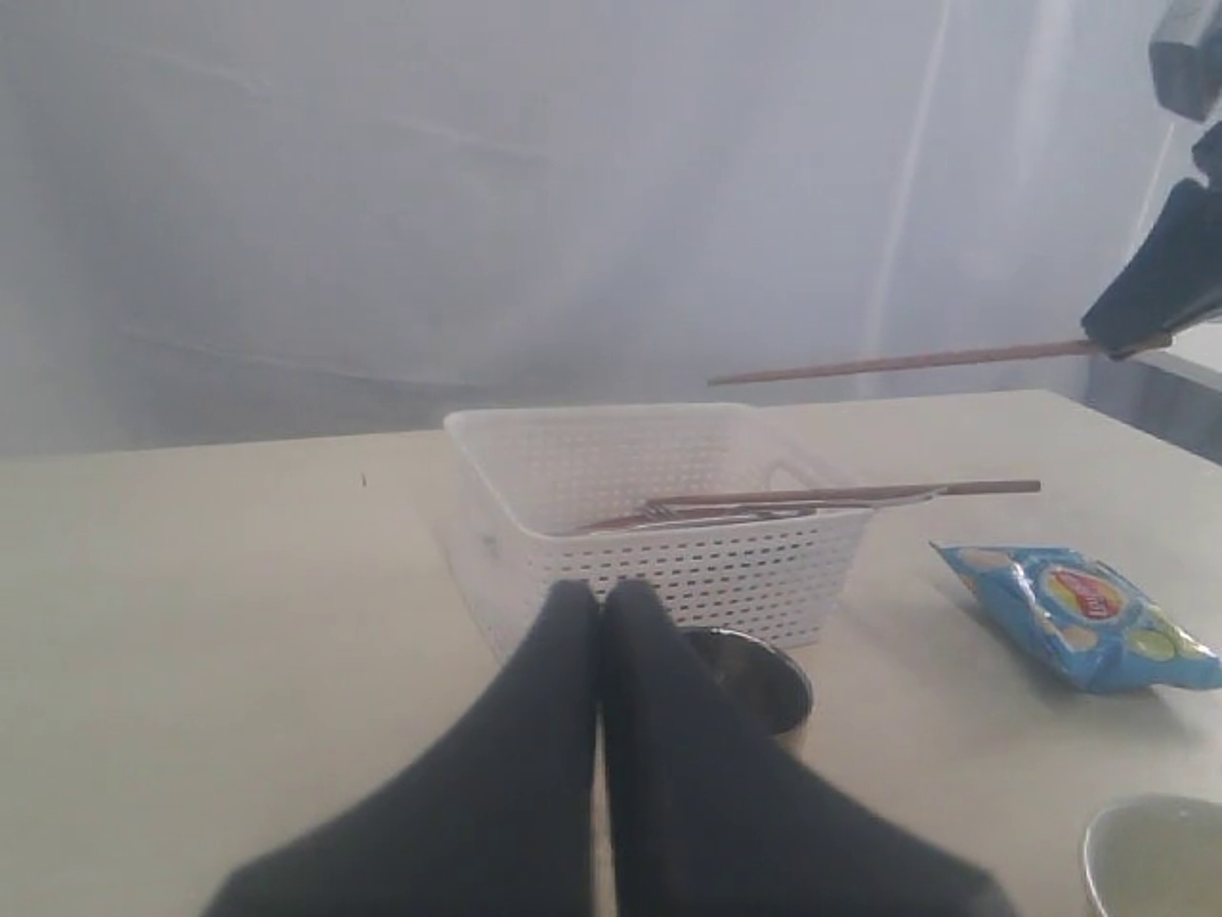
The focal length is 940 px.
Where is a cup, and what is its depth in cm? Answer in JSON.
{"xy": [760, 679], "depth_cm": 38.4}
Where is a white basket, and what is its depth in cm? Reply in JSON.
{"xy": [545, 472], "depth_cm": 60.6}
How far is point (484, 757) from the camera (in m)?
0.074
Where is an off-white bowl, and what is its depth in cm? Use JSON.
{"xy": [1152, 849], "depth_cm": 37.1}
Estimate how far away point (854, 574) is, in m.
0.613
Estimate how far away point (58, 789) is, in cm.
36.6
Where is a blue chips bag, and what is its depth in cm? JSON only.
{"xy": [1062, 602], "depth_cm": 54.3}
